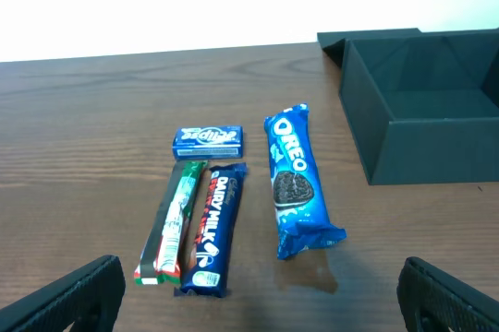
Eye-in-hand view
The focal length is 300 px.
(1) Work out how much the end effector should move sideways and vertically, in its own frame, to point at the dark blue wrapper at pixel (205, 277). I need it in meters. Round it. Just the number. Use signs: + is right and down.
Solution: [-0.04, 0.10]
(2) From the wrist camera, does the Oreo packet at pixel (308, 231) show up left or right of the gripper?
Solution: right
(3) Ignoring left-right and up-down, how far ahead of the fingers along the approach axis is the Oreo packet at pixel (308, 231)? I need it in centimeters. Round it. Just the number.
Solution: 11
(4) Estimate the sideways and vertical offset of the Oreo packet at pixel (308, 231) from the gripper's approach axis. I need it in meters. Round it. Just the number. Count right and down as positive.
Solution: [0.04, 0.07]
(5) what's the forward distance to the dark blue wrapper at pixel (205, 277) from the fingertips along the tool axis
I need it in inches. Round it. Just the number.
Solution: 4
